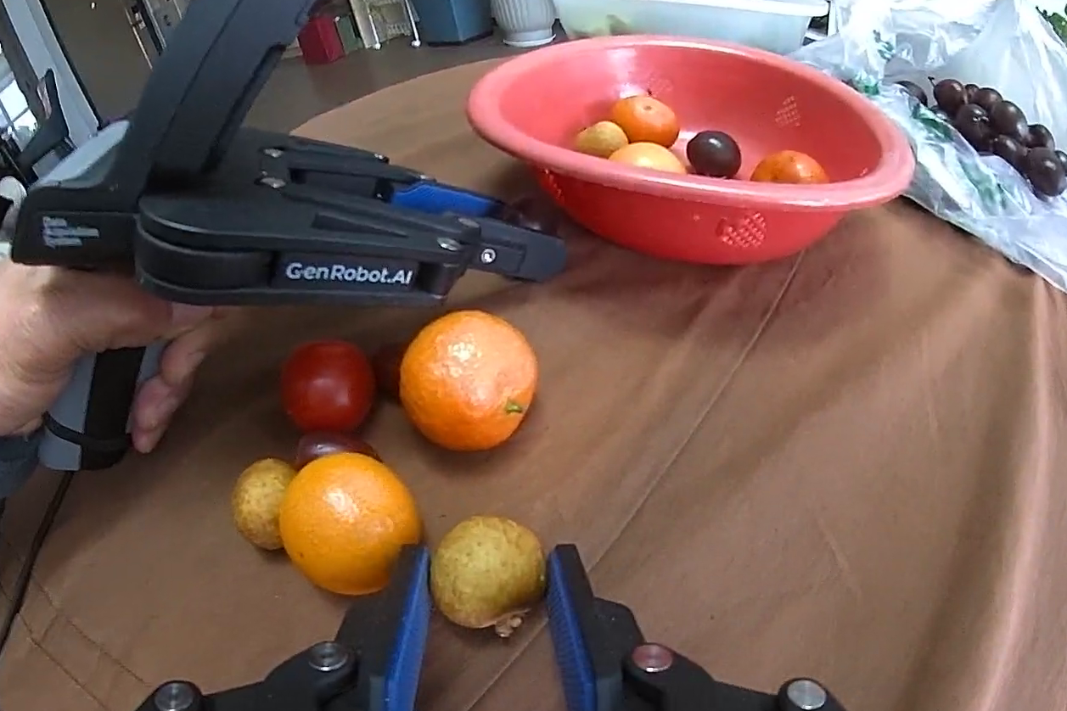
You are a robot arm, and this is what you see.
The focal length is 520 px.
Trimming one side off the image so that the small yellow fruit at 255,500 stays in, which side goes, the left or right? right
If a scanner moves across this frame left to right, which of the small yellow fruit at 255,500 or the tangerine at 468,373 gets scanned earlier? the small yellow fruit
